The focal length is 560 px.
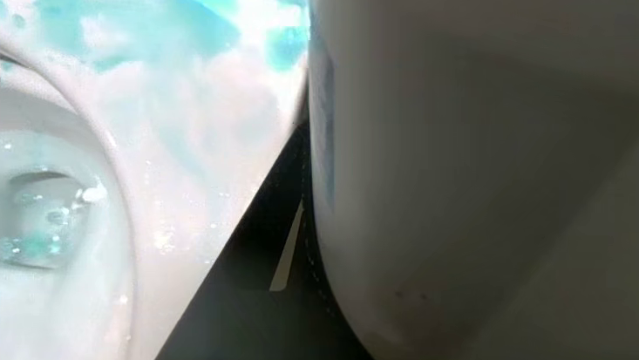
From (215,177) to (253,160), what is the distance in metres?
0.022

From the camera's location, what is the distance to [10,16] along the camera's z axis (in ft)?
1.038

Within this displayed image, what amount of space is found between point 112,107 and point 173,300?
0.109 metres

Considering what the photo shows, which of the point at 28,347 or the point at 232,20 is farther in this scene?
the point at 28,347

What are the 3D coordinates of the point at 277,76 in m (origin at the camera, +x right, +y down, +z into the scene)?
(-0.023, -0.059, 0.317)

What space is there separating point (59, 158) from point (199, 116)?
0.165 meters

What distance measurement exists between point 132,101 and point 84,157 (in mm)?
126

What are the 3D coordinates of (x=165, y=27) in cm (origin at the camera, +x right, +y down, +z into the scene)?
(-8.4, -8.4, 31.7)

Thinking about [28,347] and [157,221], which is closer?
[157,221]

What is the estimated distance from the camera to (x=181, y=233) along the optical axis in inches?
12.36

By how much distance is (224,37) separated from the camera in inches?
12.48

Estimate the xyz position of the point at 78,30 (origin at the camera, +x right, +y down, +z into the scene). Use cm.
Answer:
(-12.9, -8.1, 31.7)

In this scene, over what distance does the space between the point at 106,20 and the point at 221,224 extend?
5.03 inches

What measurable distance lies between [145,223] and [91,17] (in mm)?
116

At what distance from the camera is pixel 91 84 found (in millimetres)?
316

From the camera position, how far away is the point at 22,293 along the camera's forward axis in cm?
44.3

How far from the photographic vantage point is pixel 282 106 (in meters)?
0.315

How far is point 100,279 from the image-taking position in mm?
426

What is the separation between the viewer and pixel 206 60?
0.316 metres

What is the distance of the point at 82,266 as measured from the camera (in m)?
0.437
